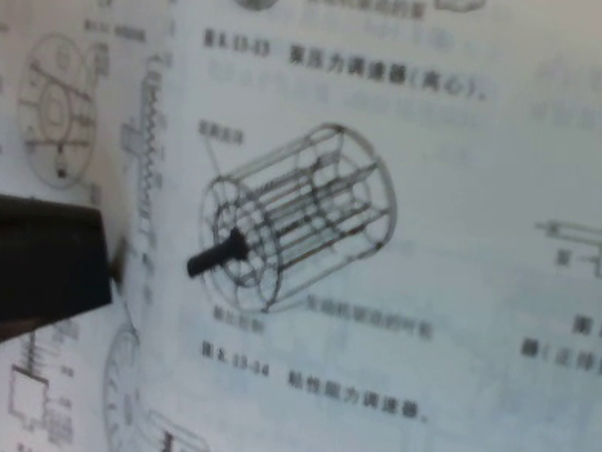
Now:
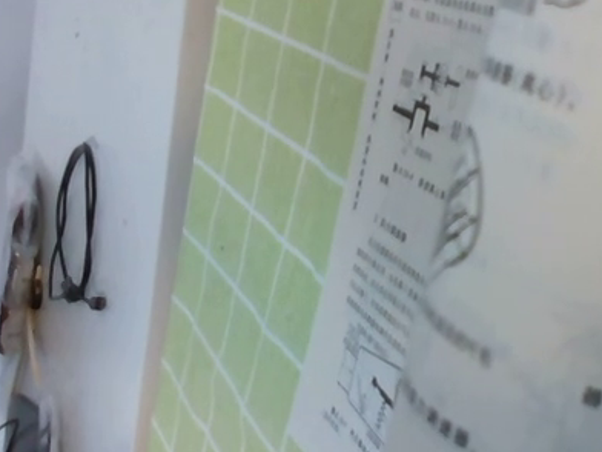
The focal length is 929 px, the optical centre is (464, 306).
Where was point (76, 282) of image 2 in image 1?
out of view
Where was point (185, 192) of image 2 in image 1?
out of view
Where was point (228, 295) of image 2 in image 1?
out of view
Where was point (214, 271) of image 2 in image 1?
out of view
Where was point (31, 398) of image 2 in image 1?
out of view
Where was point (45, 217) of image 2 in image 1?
out of view
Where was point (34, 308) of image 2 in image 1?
out of view
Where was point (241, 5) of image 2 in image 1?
out of view
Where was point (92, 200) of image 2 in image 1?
out of view
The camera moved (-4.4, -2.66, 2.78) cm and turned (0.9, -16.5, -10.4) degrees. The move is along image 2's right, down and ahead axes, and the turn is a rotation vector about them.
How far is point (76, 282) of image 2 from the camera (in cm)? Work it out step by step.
Match in image 1: out of view, so can't triangulate
Depth: about 70.2 cm
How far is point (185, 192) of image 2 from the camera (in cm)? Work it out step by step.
Match in image 1: out of view, so can't triangulate
Depth: about 50.9 cm
